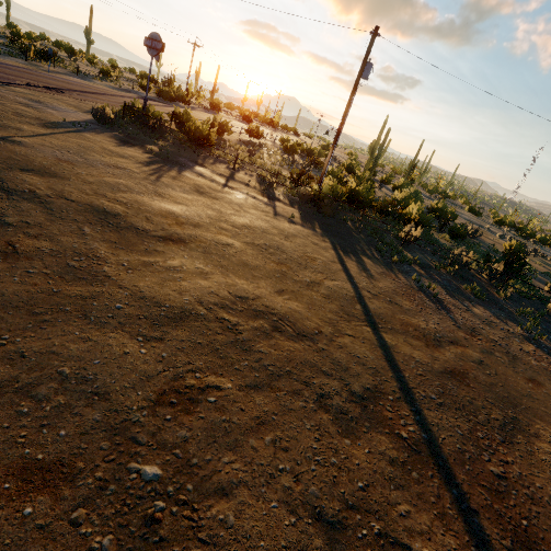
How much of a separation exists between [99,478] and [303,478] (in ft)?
6.96

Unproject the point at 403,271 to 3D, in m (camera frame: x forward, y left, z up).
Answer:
(13.37, -5.01, 0.15)

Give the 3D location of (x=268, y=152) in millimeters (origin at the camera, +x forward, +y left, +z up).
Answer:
(31406, 469, 10646)

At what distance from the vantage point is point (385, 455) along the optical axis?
4615 millimetres

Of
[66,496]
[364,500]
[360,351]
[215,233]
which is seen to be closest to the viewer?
[66,496]

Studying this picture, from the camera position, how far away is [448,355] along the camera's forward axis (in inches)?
318

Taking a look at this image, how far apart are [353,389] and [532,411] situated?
4559 millimetres

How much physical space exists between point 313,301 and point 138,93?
43.2 metres

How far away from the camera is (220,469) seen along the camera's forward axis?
3.73 m

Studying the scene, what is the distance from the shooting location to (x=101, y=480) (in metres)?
3.29

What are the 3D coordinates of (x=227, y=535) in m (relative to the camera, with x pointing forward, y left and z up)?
(3.15, 0.44, -2.41)

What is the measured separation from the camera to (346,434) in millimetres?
4775

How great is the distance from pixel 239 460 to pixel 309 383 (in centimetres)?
188

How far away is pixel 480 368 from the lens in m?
8.00

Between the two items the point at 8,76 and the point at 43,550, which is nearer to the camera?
the point at 43,550

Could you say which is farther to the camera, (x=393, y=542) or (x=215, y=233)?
(x=215, y=233)

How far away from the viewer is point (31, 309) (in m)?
5.09

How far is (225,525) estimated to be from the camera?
10.6 feet

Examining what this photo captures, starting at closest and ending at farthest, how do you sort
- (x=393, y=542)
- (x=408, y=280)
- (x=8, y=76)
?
(x=393, y=542) < (x=408, y=280) < (x=8, y=76)

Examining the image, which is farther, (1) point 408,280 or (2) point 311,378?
(1) point 408,280

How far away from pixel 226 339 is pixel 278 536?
310 centimetres

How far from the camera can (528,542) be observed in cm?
404

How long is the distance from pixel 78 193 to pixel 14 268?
12.7 ft
